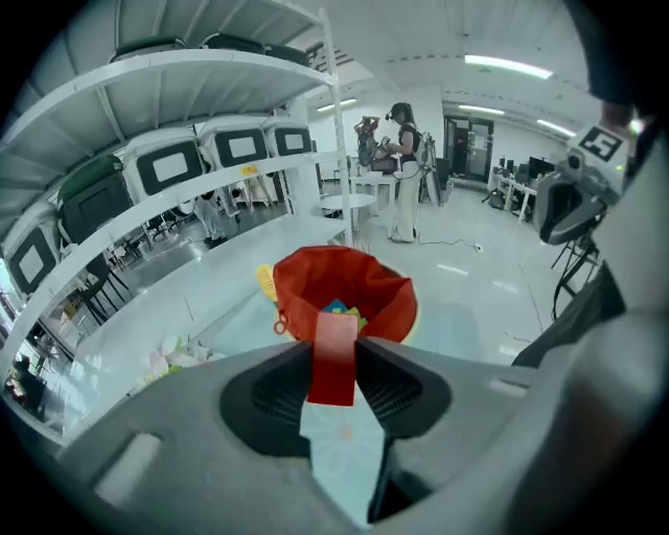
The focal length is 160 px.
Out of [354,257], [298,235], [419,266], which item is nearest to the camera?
[354,257]

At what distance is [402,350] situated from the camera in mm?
82

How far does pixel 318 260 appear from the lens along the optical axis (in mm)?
252

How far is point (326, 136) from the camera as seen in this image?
145.94 inches

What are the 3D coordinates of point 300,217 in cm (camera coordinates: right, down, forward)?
(-25.7, -34.9, 118.5)

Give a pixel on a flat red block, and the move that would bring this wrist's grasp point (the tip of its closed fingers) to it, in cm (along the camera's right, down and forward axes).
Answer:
(335, 361), offset (-0.7, 2.1, -0.3)

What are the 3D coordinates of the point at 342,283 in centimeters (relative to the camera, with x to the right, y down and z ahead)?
(1.5, 3.7, 27.2)

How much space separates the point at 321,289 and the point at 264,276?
0.149 metres

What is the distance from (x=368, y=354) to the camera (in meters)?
0.096

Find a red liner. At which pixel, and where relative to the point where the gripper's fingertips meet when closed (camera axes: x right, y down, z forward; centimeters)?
(349, 288), offset (2.0, -0.7, 16.2)

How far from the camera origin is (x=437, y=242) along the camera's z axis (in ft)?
5.805

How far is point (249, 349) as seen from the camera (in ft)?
1.079

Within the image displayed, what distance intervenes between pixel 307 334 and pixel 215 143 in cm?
73.3

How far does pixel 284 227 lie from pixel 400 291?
0.999 meters

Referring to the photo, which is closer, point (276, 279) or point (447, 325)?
point (276, 279)

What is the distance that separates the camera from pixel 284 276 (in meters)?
0.215

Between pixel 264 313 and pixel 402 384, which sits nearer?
pixel 402 384

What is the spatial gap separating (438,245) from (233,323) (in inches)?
83.56

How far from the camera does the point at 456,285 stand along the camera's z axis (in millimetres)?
1212
